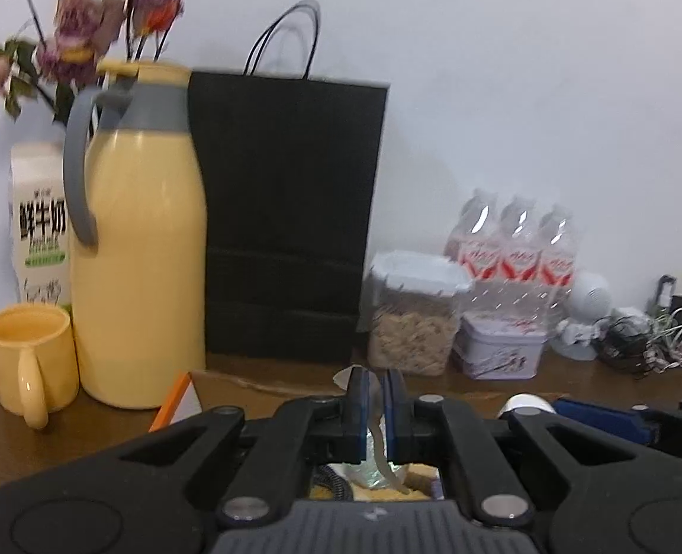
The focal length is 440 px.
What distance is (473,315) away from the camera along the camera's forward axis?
1.866ft

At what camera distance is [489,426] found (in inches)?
3.63

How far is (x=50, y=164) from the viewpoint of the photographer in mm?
413

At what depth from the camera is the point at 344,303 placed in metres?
0.511

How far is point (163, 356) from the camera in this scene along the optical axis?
15.13 inches

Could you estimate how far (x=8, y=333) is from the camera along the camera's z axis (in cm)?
35.1

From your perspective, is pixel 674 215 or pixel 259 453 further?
pixel 674 215

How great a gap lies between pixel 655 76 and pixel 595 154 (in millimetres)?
199

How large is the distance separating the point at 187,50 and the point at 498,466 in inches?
24.20

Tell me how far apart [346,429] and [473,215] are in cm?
54.2

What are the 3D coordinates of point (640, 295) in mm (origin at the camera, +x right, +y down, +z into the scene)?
(537, 35, 666)

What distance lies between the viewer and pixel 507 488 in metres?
0.062

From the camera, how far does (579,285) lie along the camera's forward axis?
0.599 metres

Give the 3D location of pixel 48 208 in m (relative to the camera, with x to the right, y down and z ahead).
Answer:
(-0.329, -0.074, 0.412)

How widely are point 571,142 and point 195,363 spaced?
1.946 feet

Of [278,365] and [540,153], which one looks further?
[540,153]

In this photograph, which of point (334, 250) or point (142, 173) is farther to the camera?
point (334, 250)

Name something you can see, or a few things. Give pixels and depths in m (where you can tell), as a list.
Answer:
- thin beige strip [380,458]
- yellow mug [28,360]: 0.299 m
- milk carton [40,224]: 0.409 m
